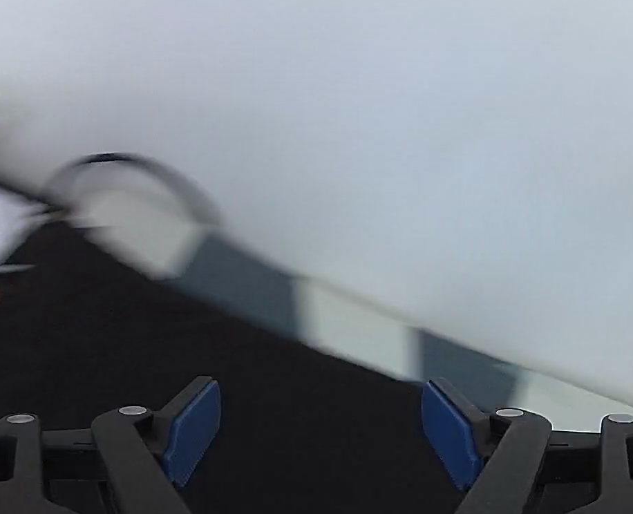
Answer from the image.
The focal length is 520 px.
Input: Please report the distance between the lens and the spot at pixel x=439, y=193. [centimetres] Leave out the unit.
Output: 36.6
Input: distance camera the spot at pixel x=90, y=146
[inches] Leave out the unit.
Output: 15.1
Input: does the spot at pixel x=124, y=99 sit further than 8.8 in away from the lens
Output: Yes.
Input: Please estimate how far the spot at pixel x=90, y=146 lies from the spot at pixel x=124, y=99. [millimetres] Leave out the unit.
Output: 52
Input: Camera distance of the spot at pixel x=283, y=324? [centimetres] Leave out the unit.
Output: 34.5
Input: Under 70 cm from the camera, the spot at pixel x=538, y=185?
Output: Yes.
